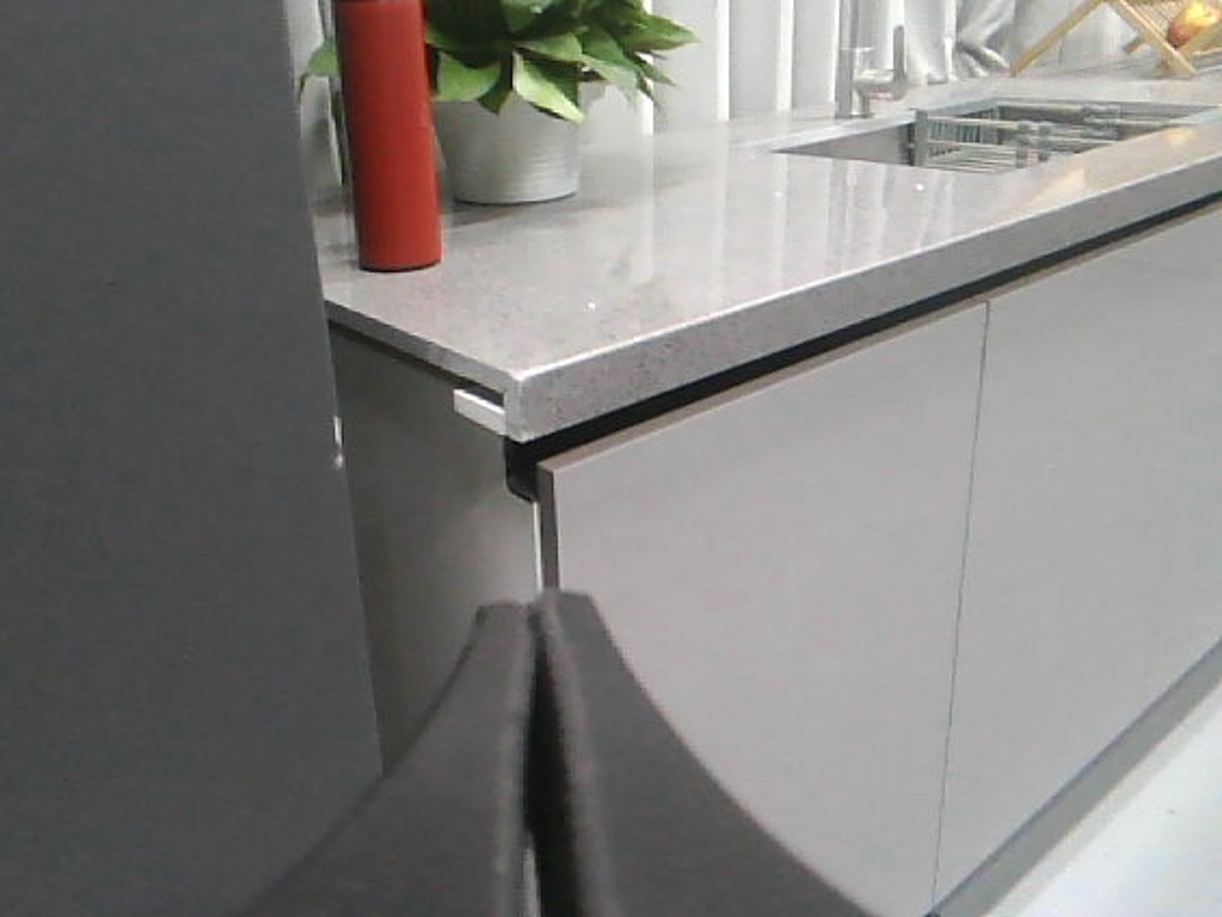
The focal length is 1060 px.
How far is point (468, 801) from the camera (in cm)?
7.4
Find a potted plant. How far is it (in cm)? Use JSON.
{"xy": [520, 9], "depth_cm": 100.4}
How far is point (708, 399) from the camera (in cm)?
75.3
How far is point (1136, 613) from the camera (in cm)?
133.8
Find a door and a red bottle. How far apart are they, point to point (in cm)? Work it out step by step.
Door: at (76, 399), depth ≈ 40.0 cm
Red bottle: at (386, 107), depth ≈ 83.6 cm
Offset across the image ≈ 22.6 cm
Depth offset = 83.6 - 40.0 = 43.6 cm
Total distance = sqrt(offset across the image^2 + depth offset^2) = sqrt(22.6^2 + 43.6^2) = 49.1 cm
